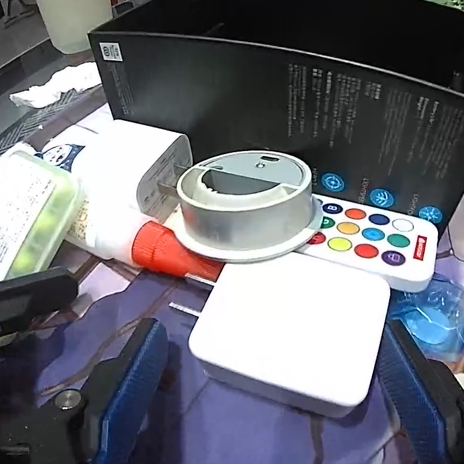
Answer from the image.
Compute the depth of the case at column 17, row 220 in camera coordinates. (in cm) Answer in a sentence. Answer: The distance from the camera to the case at column 17, row 220 is 12.3cm.
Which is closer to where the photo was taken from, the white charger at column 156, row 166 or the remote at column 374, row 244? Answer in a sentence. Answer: In this photo, of the white charger at column 156, row 166 and the remote at column 374, row 244, the one closer to the camera is the remote.
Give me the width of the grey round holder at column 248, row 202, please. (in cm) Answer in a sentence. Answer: From the image, the width of the grey round holder at column 248, row 202 is estimated at 4.6cm.
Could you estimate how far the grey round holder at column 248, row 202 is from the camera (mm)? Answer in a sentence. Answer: The range from the camera to the grey round holder at column 248, row 202 is 124mm.
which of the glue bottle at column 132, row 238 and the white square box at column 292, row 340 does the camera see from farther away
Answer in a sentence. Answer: Of the glue bottle at column 132, row 238 and the white square box at column 292, row 340, the one with the larger depth is the glue bottle.
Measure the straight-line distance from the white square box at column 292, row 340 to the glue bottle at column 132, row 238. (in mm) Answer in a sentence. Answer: The distance separating the white square box at column 292, row 340 and the glue bottle at column 132, row 238 is roughly 72mm.
